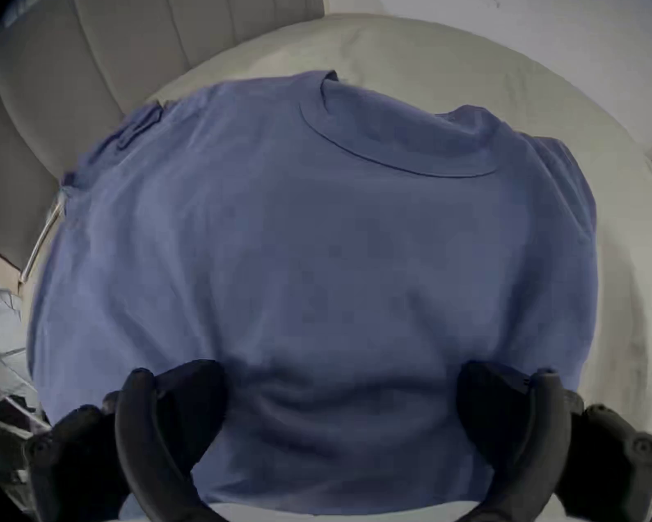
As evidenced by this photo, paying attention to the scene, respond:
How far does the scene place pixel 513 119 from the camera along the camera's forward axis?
0.500ft

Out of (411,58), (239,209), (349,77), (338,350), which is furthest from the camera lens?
(411,58)

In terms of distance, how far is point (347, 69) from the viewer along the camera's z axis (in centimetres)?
19.7

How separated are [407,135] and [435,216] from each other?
0.189ft

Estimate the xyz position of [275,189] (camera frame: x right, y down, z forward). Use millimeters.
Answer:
(-26, -36, 112)

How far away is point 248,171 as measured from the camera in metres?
0.12

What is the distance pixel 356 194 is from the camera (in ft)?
0.34

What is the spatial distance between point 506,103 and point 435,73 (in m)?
0.09

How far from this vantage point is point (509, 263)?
3.45 inches

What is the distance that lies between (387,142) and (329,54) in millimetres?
233

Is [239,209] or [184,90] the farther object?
[184,90]

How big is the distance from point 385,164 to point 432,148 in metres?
0.03

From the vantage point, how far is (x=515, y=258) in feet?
0.29

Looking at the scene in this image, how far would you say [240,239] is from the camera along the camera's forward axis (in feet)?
0.35

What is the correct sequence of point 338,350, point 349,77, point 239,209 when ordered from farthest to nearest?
point 349,77
point 239,209
point 338,350

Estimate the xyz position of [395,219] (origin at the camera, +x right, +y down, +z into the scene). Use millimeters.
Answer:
(31, -19, 99)

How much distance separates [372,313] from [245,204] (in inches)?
3.18

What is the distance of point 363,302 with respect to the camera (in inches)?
3.58

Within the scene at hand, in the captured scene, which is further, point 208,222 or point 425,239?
point 208,222

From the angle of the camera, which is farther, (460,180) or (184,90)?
(184,90)

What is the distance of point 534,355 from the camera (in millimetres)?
71

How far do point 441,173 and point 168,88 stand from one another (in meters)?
0.43

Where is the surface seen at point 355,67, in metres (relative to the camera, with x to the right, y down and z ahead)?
(0.029, -0.215, 0.200)
